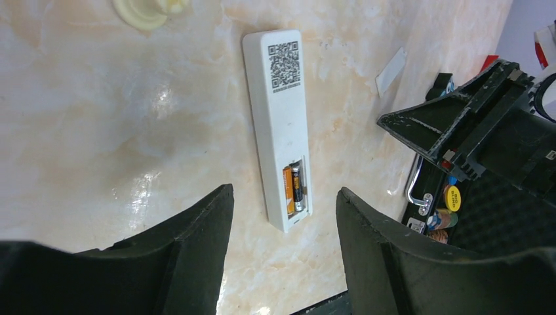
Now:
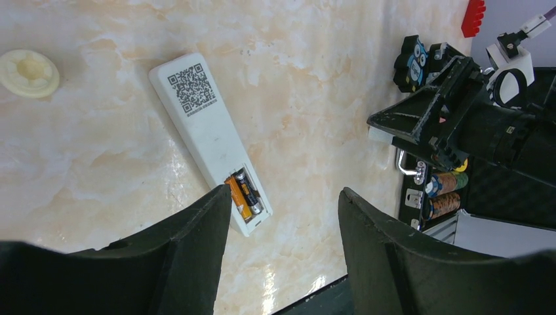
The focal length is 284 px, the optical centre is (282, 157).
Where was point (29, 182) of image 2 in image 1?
[103, 121]
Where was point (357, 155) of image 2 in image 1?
[380, 175]
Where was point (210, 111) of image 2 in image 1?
[292, 93]
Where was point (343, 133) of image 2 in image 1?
[375, 150]
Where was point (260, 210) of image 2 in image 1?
[302, 208]
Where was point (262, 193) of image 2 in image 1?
[309, 191]
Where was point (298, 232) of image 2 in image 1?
[318, 239]
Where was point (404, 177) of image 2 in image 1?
[408, 206]
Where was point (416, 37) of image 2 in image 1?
[450, 75]
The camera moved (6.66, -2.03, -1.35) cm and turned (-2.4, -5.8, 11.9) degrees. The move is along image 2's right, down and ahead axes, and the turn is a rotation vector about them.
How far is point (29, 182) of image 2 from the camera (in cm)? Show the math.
Same point in image 1: (103, 121)
Lens distortion: small
Without the rotation = (103, 121) rotated by (2.4, 5.8, -11.9) degrees = (136, 144)
Parallax in x = 136 - 29 = 107 px
Pixels from centre = 136 - 282 = -146 px
Depth = (focal length * move right - pixels from centre * move ahead) / parallax = (284 * 6.66 - (-146) * (-1.35)) / 107 = (1891.44 - 197.1) / 107 = 1694.34 / 107 = 15.8 cm
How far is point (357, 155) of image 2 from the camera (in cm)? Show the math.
Same point in image 1: (380, 175)
Lens distortion: small
Without the rotation = (380, 175) rotated by (2.4, 5.8, -11.9) degrees = (414, 139)
Parallax in x = 414 - 357 = 57 px
Pixels from centre = 414 - 282 = 132 px
Depth = (focal length * move right - pixels from centre * move ahead) / parallax = (284 * 6.66 - 132 * (-1.35)) / 57 = (1891.44 - (-178.2)) / 57 = 2069.64 / 57 = 36.3 cm
